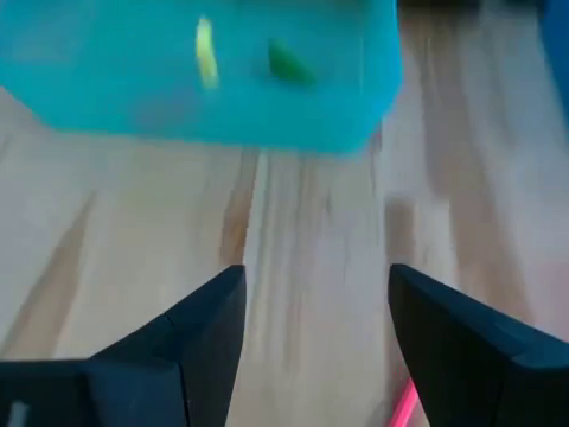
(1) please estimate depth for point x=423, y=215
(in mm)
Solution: 254 millimeters
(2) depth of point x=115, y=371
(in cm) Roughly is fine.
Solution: 4 centimeters
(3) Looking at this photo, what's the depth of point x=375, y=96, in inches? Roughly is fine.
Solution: 9 inches
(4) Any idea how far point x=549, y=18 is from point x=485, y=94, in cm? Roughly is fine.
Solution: 11 centimeters
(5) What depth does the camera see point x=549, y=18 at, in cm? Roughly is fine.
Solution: 34 centimeters
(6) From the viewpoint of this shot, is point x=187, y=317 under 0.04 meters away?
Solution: No
